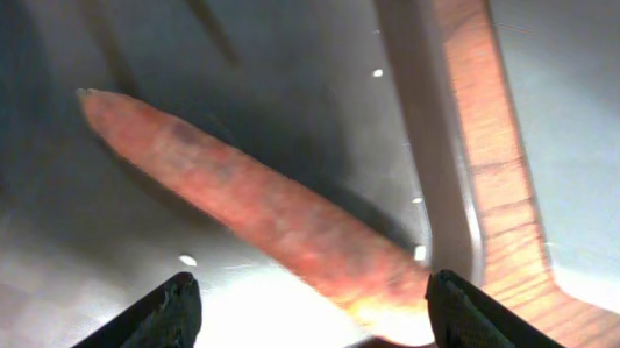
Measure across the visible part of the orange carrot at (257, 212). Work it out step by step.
Physical size: about 2.5 cm
Endpoints: (240, 237), (283, 176)
Apparent size = sqrt((283 - 240)^2 + (237 - 176)^2) = 75 px
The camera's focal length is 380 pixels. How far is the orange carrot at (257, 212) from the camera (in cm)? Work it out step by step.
Distance from the camera = focal length * physical size / apparent size = 380 * 2.5 / 75 = 12.7 cm
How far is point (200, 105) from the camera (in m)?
0.12
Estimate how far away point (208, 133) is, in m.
0.13
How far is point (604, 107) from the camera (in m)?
0.12
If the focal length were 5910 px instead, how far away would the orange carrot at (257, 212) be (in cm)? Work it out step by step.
Distance from the camera = focal length * physical size / apparent size = 5910 * 2.5 / 75 = 197.0 cm
